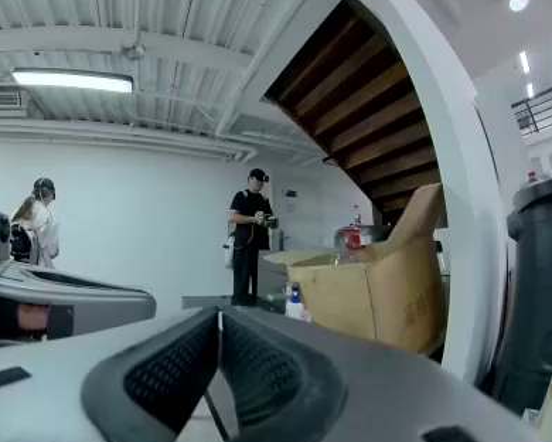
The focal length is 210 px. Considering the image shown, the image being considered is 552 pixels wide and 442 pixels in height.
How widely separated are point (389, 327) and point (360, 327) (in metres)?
0.098

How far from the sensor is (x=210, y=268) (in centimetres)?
290.7

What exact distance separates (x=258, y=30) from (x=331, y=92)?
0.875m

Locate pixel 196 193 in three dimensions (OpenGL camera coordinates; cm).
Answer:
(-113.7, 38.6, -289.2)

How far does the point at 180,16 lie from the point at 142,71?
757 mm

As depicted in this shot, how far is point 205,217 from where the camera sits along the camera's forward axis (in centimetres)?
294.1

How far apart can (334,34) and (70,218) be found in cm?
349.2

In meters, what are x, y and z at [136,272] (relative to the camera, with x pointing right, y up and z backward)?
(-1.749, -0.720, -2.361)

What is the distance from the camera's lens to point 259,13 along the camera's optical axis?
123.9 cm

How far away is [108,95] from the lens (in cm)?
170.8

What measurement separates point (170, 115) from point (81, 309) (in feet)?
9.653

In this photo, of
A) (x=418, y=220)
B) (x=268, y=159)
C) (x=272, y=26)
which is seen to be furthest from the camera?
(x=268, y=159)

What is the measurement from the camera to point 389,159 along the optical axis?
2351 mm

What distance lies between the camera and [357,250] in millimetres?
1259

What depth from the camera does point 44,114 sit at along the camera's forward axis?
1.591 meters

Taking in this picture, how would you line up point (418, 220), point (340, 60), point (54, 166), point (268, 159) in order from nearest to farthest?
point (418, 220) < point (340, 60) < point (54, 166) < point (268, 159)

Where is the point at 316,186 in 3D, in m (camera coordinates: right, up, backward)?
(0.817, 0.678, -4.301)

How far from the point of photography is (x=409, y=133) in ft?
6.249

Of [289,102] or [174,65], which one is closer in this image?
[174,65]

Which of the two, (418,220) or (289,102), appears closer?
(418,220)

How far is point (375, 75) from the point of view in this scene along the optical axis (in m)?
1.610

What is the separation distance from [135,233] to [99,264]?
622 millimetres

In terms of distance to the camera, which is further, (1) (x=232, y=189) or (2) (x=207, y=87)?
(1) (x=232, y=189)
